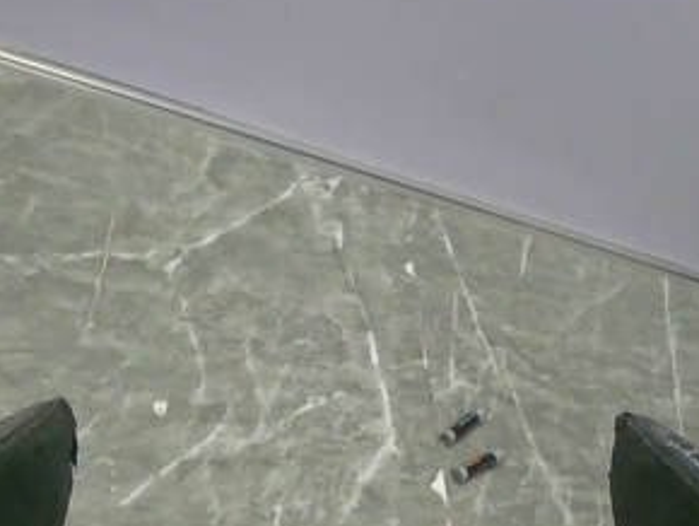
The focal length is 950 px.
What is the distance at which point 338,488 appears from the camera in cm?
54.4

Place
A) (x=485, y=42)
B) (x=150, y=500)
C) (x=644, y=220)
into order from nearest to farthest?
(x=150, y=500), (x=485, y=42), (x=644, y=220)

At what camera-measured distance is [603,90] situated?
76.4 centimetres

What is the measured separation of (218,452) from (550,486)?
22.8cm

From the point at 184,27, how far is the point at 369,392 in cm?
31.0

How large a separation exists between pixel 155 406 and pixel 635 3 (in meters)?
0.462

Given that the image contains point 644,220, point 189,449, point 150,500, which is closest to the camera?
point 150,500

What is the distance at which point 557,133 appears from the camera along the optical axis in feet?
2.599

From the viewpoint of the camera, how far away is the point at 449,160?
0.808 m

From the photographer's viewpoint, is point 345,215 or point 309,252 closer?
point 309,252

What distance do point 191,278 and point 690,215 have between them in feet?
1.581

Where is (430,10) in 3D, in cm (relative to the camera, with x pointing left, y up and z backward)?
(-6.1, 18.7, -71.3)

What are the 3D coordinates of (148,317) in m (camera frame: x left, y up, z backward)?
(0.123, -0.034, -0.581)

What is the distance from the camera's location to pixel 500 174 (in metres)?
0.820

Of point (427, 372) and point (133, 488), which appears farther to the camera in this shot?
point (427, 372)

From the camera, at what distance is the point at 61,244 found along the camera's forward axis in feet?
1.947

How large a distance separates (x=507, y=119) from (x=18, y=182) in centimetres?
38.6

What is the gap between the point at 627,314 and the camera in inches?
31.43

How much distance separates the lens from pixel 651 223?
33.99 inches

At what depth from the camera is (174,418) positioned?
53.3cm

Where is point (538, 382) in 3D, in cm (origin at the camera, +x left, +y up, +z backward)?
(-13.9, -8.8, -68.6)

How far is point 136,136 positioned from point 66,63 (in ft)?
0.283
